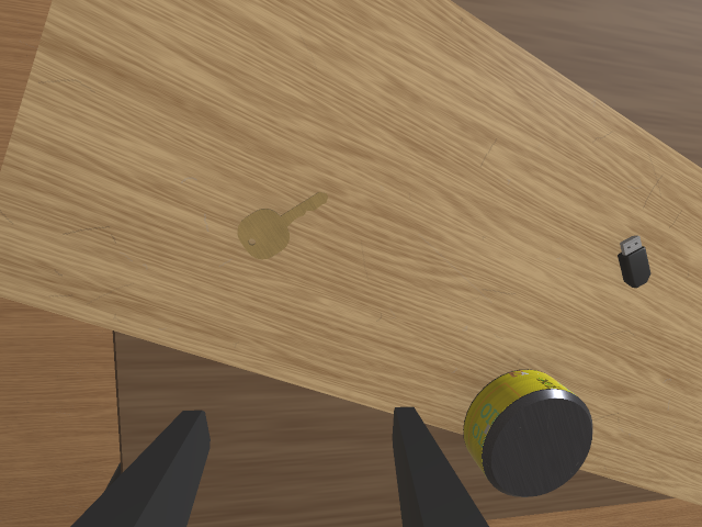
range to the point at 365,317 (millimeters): 246
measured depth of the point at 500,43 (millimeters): 223
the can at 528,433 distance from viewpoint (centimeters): 24.9
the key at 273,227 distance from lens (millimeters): 219
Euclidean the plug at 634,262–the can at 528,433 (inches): 5.6
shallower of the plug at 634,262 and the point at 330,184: point at 330,184
